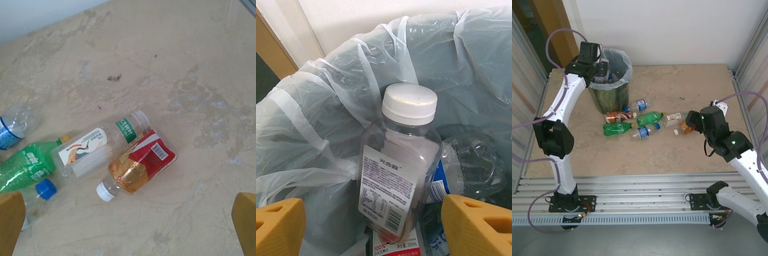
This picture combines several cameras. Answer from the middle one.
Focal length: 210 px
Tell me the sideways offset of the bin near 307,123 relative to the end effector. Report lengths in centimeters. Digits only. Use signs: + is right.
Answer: -4.2
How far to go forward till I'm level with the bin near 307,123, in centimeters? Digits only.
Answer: 5.4
